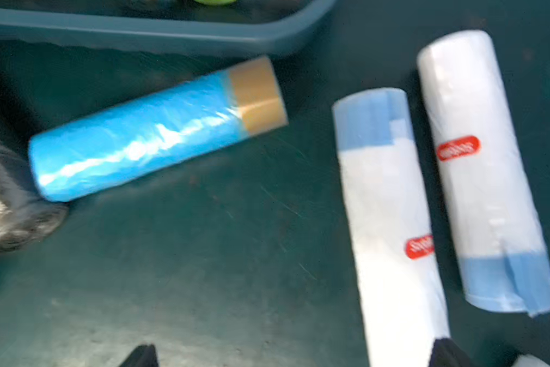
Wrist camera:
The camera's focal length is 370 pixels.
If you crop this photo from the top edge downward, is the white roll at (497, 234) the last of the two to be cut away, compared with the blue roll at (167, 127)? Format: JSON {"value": "yes"}
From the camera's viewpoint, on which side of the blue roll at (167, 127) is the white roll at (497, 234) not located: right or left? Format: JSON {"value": "left"}
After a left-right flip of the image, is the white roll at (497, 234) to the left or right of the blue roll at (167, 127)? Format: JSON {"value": "left"}
